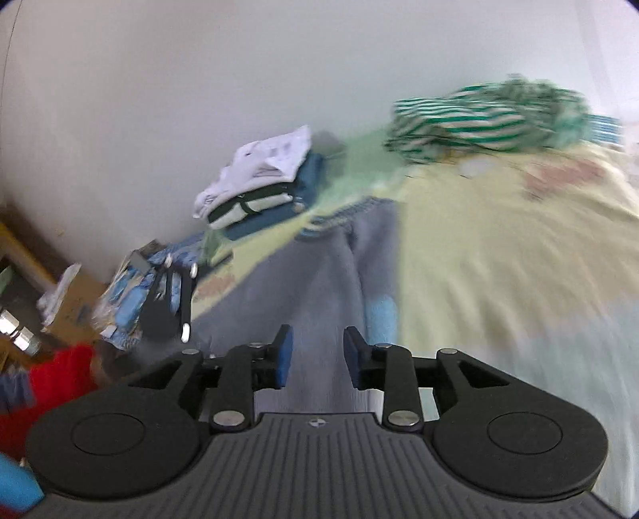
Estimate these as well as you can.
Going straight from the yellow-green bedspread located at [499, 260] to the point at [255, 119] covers 622 millimetres.
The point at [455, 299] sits 267 millimetres from the camera.
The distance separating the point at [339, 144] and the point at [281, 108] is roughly 160 millimetres.
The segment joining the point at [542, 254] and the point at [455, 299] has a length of 103 millimetres.
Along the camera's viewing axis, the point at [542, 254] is 233 millimetres out.
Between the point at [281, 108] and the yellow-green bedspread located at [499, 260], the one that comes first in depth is the yellow-green bedspread located at [499, 260].
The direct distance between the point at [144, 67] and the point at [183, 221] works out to 577 millimetres.
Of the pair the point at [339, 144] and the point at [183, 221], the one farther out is the point at [183, 221].
